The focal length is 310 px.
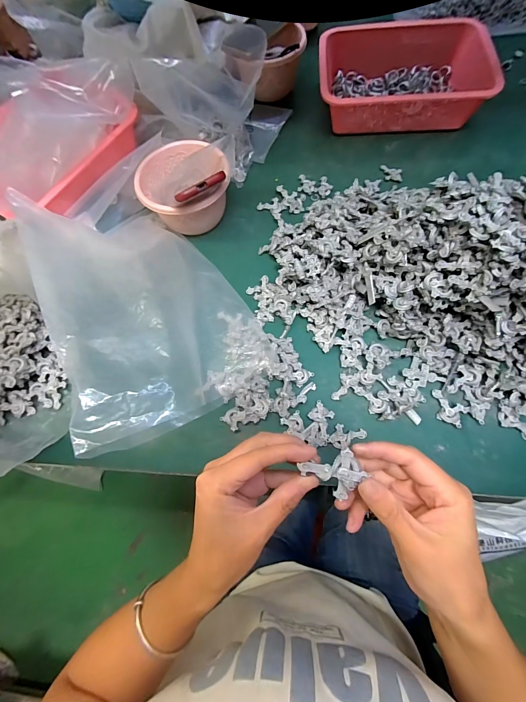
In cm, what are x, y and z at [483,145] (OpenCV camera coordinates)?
(41.9, -39.0, 58.2)

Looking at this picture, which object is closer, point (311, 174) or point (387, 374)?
point (387, 374)

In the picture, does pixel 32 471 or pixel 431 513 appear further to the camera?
pixel 32 471

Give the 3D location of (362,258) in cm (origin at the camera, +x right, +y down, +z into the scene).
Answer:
(13.7, -12.8, 42.4)

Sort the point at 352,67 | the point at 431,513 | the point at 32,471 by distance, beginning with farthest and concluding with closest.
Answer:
the point at 32,471 → the point at 352,67 → the point at 431,513

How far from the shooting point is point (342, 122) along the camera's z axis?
1.954 feet

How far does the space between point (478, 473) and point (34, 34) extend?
1.088 meters

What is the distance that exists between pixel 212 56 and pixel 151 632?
88.7cm

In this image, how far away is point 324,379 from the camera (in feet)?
1.412

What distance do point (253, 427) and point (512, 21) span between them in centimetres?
110.3

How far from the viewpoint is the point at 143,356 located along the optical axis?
1.068 feet

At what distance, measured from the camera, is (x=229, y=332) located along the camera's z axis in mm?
455

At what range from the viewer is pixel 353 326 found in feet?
1.439

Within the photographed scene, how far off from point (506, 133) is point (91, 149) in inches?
30.23

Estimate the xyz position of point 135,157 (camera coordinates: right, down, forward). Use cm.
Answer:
(-21.7, -32.8, 52.0)

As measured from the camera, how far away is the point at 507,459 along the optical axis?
0.373 meters

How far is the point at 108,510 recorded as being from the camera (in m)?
1.046

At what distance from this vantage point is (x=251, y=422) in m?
0.415

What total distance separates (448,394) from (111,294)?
44.8 cm

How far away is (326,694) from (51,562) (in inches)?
48.09

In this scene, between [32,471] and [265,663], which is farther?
[32,471]

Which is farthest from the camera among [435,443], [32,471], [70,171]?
[32,471]

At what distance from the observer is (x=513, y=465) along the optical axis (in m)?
0.373
